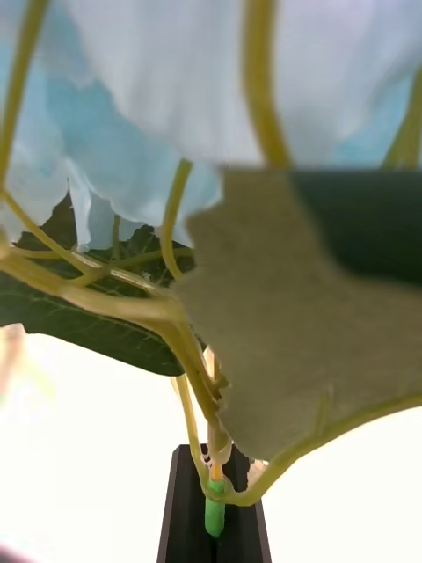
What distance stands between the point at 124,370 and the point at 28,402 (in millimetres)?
119

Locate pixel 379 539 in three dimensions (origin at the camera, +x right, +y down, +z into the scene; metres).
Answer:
(0.098, 0.146, 0.194)

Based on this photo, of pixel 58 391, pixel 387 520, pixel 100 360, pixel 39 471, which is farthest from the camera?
pixel 39 471

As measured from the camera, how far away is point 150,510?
0.892 feet

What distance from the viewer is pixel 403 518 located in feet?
0.600

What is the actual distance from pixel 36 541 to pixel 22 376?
9.12 inches

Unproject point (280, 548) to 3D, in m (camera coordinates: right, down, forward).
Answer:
(0.050, 0.177, 0.228)

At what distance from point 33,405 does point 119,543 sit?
14.8cm

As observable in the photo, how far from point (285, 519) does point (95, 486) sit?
0.539 ft

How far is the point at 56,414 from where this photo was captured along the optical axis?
0.279m

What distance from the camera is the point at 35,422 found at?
0.295 metres

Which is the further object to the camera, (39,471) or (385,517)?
(39,471)

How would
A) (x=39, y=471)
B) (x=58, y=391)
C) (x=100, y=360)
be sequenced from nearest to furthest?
1. (x=100, y=360)
2. (x=58, y=391)
3. (x=39, y=471)

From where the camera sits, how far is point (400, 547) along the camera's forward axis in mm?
190

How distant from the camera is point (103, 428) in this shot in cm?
26.1

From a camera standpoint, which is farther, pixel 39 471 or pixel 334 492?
pixel 39 471

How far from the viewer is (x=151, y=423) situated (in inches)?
9.32

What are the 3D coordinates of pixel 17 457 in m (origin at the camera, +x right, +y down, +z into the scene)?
(-0.183, 0.169, 0.330)

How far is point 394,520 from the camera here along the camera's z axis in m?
0.185

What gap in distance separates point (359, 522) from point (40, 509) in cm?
31.1

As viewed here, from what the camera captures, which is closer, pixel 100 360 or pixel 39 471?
pixel 100 360

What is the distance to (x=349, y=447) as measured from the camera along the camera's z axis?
181mm

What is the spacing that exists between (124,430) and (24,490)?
0.188 m
